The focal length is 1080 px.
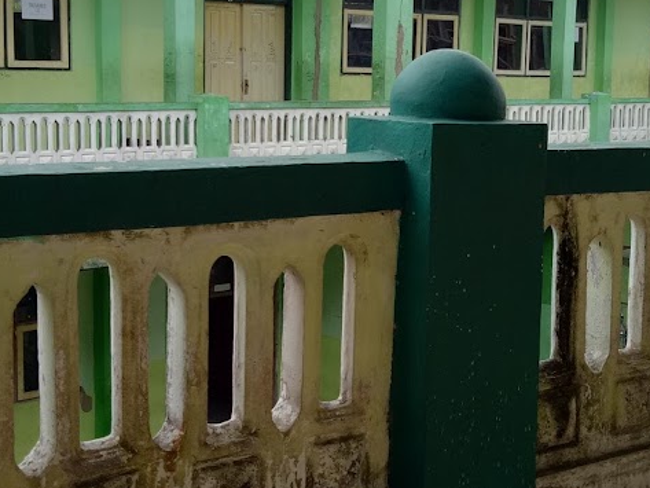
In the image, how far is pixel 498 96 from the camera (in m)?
2.69

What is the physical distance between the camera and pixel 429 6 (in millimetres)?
16418

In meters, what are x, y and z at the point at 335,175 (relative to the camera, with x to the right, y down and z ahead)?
(0.03, -0.17, 2.58)

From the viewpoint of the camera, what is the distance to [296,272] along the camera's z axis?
8.54 feet

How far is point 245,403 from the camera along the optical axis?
8.47ft

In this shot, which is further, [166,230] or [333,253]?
[333,253]

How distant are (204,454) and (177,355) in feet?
0.76

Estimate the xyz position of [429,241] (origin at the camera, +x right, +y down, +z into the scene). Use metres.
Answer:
(0.25, -0.01, 2.61)

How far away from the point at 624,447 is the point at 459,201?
42.1 inches

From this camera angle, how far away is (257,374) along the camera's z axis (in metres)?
2.59

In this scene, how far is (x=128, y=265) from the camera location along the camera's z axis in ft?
7.77

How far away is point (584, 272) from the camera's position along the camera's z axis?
306 centimetres

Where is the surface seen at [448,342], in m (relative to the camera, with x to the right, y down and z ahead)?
(0.31, 0.24, 2.68)

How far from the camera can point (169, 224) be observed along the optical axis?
2393mm

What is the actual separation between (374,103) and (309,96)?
6.84ft

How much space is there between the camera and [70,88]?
13.1 metres

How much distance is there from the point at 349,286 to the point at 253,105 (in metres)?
9.50

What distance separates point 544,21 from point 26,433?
1088cm

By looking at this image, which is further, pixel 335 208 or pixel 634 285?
pixel 634 285

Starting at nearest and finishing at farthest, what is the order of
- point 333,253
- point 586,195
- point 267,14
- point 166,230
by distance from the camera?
point 166,230 → point 586,195 → point 333,253 → point 267,14

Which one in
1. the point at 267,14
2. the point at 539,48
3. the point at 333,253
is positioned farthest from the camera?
the point at 539,48

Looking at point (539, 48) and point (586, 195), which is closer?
point (586, 195)

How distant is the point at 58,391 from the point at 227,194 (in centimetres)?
55
